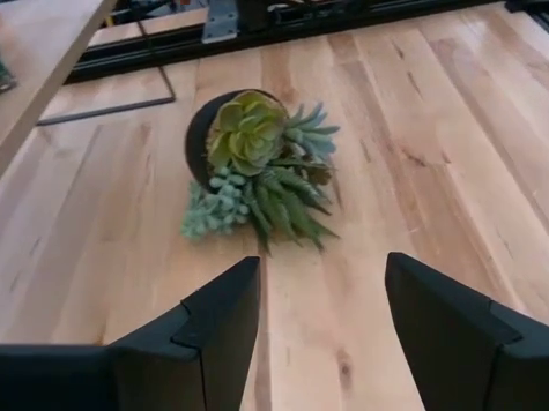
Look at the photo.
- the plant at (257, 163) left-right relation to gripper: left
